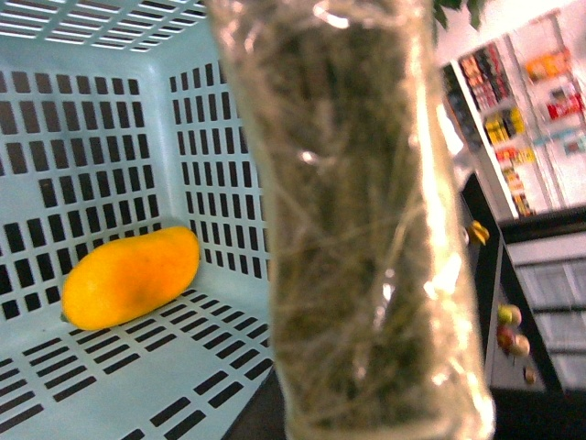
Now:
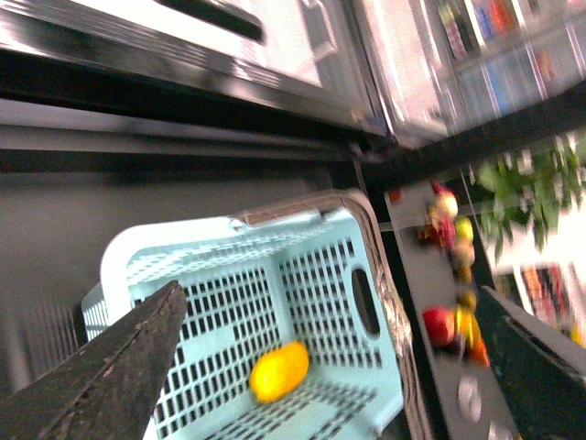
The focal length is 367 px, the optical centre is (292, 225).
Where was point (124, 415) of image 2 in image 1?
on the gripper
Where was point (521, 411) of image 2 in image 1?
on the gripper
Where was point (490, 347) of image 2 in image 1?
on the gripper
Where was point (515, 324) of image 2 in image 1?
on the gripper
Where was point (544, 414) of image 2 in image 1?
on the gripper
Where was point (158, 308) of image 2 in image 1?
on the gripper
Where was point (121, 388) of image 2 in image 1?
on the gripper
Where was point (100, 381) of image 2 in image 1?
on the gripper
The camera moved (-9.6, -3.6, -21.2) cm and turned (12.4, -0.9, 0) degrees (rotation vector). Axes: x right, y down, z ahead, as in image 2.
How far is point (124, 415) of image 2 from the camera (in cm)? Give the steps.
In image 1: it moves with the camera, so can't triangulate
Depth ≈ 7.4 cm
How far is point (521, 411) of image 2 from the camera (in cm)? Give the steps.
In image 1: it moves with the camera, so can't triangulate
Depth ≈ 8.1 cm
